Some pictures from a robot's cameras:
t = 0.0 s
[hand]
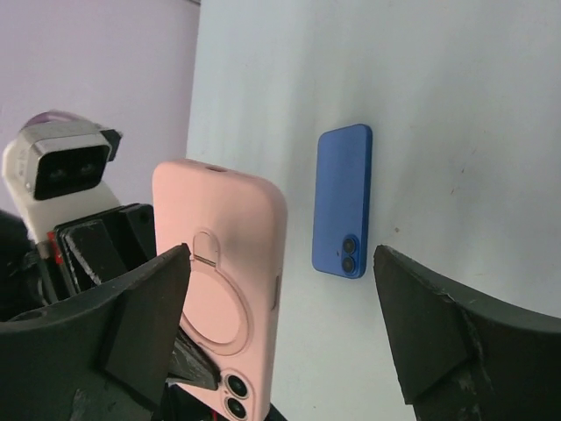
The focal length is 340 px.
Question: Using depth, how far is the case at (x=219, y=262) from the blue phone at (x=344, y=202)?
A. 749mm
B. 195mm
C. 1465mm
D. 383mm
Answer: B

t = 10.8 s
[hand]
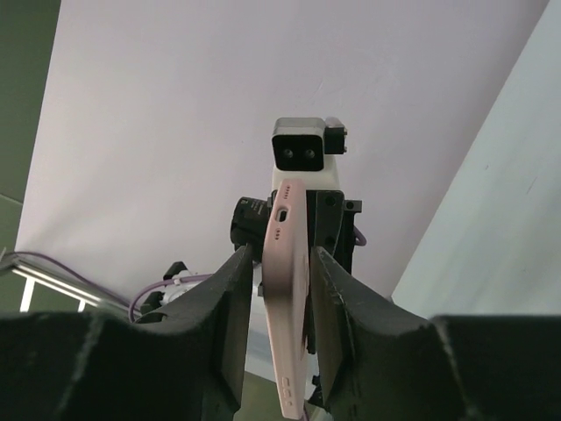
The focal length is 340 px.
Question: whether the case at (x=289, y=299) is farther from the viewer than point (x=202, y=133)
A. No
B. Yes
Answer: A

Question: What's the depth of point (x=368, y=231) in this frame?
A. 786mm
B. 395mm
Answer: A

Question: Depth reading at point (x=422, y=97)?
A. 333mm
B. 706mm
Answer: B

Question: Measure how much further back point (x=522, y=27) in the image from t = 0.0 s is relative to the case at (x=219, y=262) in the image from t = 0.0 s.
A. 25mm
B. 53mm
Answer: B

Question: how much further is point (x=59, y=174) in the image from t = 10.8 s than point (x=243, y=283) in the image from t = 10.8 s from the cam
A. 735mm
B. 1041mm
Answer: A

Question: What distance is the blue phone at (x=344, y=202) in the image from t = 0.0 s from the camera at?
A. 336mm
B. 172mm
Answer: A

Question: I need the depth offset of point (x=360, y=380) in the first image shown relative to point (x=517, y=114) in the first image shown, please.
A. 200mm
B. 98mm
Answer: B

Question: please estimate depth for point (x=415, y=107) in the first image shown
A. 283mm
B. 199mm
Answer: A

